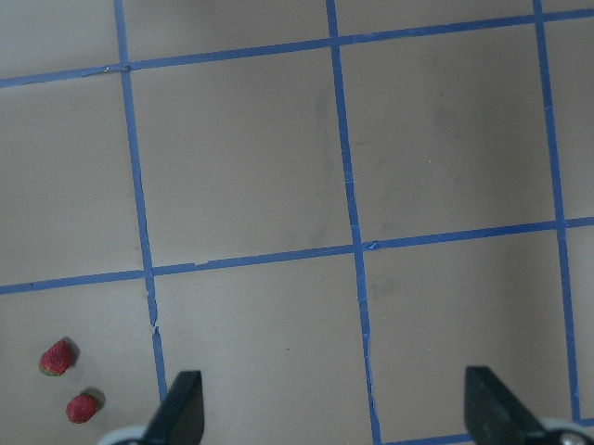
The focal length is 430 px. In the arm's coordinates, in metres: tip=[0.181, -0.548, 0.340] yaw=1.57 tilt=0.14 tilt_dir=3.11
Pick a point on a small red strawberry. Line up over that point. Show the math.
Small red strawberry: at (57, 359)
Going straight down, the gripper lands at: (311, 283)
Offset right in the image ≈ -0.285 m
Offset up in the image ≈ -0.077 m
Image right, in the arm's axes = (cos(yaw), sin(yaw)) = (cos(1.57), sin(1.57)) = (0.001, 1.000)
Image up, in the arm's axes = (-sin(yaw), cos(yaw)) = (-1.000, 0.001)
Move = offset right × image right + offset up × image up = -0.285 × (0.001, 1.000) + (-0.077) × (-1.000, 0.001) = (0.077, -0.285) m
Goal = tip + move = (0.181, -0.548) + (0.077, -0.285) = (0.258, -0.833) m
Distance to move = √(0.077² + (-0.285)²) = 0.295 m
Already lined up (within 0.02 m)? 0.295 ≥ 0.02, so no
